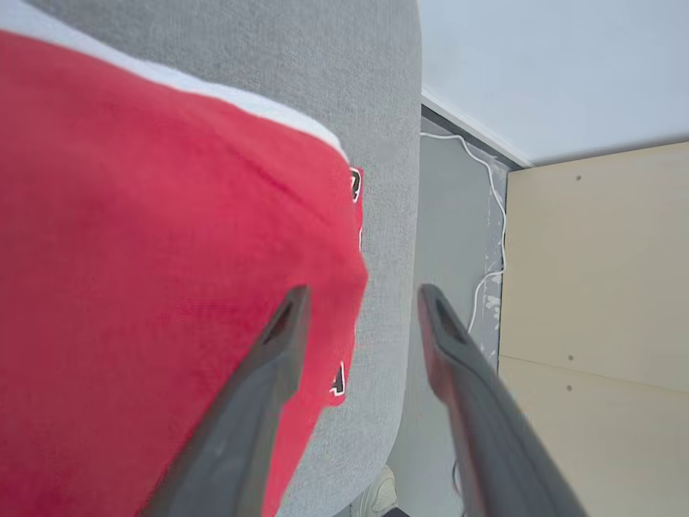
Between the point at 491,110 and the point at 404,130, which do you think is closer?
the point at 404,130

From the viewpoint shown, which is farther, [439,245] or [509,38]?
[439,245]

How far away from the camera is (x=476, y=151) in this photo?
0.859 m

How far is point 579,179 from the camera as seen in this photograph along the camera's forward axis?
2.600 ft

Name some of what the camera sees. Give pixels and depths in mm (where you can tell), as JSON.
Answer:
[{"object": "grey floor", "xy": [454, 216], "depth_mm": 816}, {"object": "pale beige panel", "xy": [669, 287], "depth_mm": 639}, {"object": "thin white cable", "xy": [503, 212]}, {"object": "white wall", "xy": [598, 65], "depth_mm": 531}]

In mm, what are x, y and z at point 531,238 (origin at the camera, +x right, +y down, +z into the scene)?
(480, -51, 868)

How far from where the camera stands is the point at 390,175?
295 millimetres

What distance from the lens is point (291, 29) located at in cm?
23.5

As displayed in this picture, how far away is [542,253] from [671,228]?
26.1 centimetres

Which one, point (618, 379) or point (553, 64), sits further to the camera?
point (618, 379)

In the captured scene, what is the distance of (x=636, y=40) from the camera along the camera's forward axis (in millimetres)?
466

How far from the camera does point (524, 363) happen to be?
85.1cm

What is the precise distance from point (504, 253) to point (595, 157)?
0.311m

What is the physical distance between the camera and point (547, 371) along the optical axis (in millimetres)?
807

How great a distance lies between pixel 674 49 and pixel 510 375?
2.441ft

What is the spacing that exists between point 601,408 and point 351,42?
0.865 meters

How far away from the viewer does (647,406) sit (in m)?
0.651

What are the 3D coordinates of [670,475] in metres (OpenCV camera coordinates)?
(0.638, 0.428, 0.613)
